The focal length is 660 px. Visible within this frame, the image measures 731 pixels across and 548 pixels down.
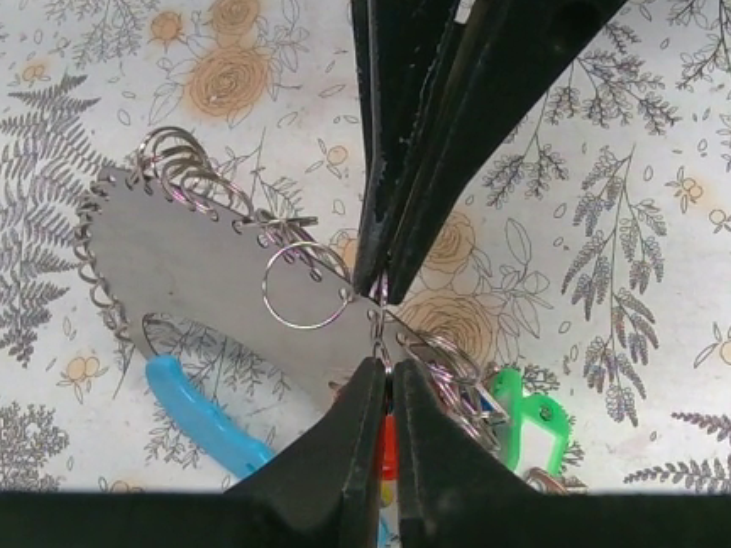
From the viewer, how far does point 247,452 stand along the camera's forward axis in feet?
0.809

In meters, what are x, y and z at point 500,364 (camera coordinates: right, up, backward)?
(0.050, -0.034, -0.242)

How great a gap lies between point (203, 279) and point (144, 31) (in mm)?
211

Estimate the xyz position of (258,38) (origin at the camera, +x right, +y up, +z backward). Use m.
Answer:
(-0.053, 0.117, -0.331)

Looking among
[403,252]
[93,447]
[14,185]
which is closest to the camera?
[403,252]

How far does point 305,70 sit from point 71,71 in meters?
0.136

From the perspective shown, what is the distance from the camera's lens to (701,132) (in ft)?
0.819

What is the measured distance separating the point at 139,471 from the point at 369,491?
217 mm

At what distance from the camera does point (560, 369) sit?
235mm

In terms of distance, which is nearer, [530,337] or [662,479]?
[662,479]

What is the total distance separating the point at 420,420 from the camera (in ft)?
0.339

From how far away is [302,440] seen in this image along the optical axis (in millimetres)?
97

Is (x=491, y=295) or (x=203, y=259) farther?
(x=491, y=295)

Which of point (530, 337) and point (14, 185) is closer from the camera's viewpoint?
point (530, 337)

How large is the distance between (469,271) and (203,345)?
4.55 inches

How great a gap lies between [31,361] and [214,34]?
18.1cm

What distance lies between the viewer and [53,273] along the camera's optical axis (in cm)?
31.7

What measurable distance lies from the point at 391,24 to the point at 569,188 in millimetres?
166

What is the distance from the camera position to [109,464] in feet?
0.901

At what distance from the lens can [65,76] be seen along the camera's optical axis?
360 millimetres

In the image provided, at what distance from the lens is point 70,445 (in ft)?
0.928

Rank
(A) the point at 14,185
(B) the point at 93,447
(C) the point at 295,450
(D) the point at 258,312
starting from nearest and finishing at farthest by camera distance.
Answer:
(C) the point at 295,450
(D) the point at 258,312
(B) the point at 93,447
(A) the point at 14,185

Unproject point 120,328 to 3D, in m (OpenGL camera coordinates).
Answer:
(-0.105, -0.024, -0.290)
